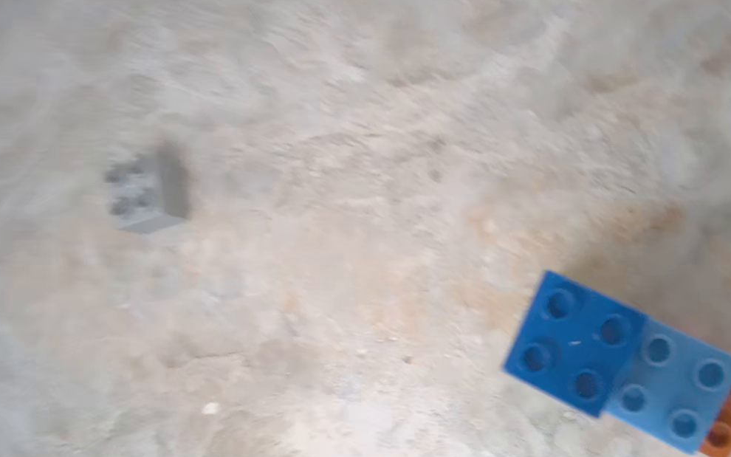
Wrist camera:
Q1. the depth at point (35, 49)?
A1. about 13.8 in

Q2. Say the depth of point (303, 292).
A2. about 10.3 in

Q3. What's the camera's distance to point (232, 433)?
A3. about 10.6 in

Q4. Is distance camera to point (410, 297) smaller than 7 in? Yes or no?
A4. no

